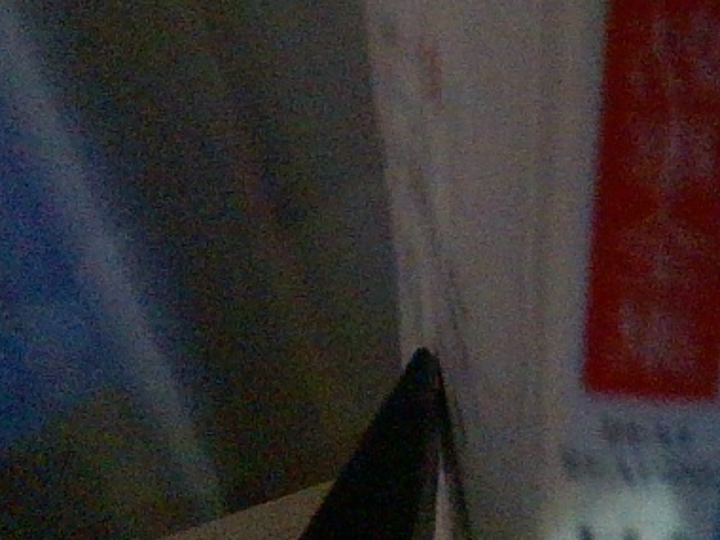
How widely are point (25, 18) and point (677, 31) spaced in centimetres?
32.0

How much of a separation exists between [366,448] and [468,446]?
0.01 m

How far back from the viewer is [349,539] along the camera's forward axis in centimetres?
7.0

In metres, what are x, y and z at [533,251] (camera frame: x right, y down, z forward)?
(0.015, -0.002, 0.063)

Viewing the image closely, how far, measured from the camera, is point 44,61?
1.058 ft

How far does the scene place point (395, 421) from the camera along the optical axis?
0.280ft

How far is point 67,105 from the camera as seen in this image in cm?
33.2

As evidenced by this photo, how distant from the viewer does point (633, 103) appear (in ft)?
0.17

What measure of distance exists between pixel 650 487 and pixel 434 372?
0.131 ft

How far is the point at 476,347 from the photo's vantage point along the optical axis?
0.08m

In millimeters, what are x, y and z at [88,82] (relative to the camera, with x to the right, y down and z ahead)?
(-118, -82, 330)

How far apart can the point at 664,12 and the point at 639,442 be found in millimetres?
34

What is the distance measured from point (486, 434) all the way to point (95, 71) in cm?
29.9

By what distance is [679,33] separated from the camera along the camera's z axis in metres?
0.05

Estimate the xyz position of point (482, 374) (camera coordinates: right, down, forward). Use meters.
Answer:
(0.013, 0.011, 0.079)

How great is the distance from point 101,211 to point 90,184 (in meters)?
0.01

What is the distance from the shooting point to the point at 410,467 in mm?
79

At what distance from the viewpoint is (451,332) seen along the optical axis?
9.4cm
